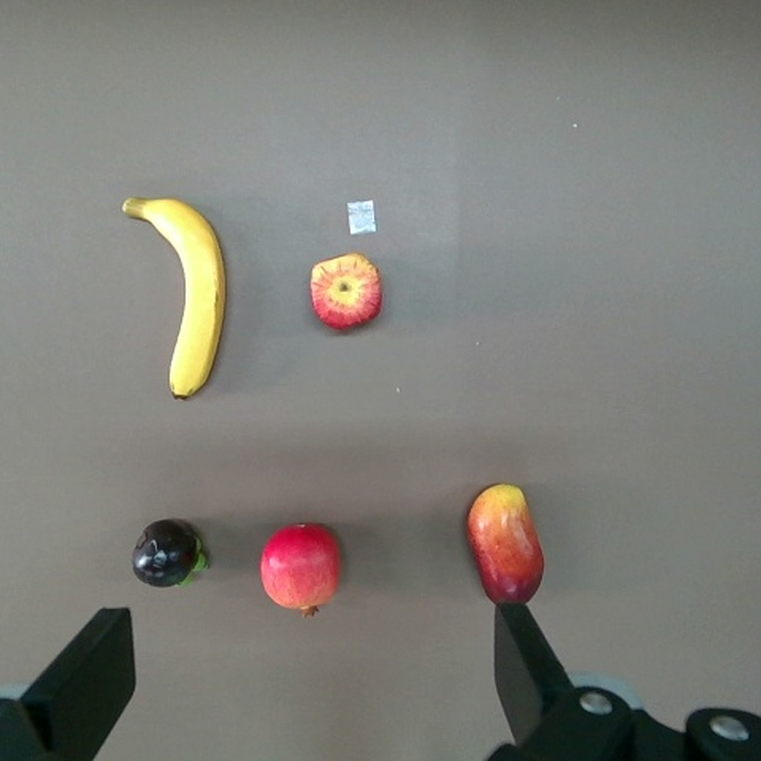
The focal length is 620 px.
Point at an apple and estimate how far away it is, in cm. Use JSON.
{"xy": [346, 292], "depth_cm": 53.9}
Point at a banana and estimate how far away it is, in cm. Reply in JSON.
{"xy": [178, 221], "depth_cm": 55.6}
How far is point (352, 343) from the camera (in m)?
0.596
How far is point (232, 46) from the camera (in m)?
0.557
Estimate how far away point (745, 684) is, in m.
0.643
